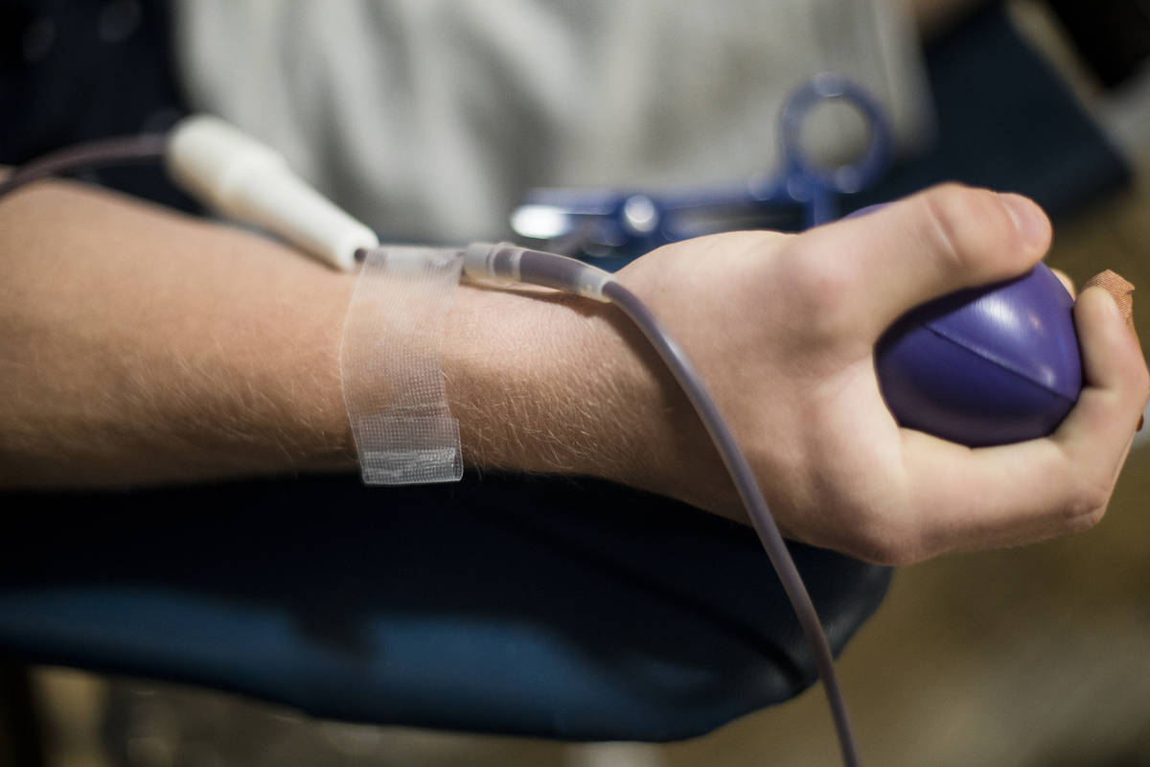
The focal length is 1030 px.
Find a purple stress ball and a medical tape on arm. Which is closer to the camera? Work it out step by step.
Purple stress ball: at (985, 362), depth: about 24.3 cm
Medical tape on arm: at (402, 366), depth: about 28.3 cm
Compare the depths: 24.3 < 28.3
Closer: purple stress ball
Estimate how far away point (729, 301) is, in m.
0.254
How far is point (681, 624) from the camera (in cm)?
29.2
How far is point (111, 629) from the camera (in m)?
0.325
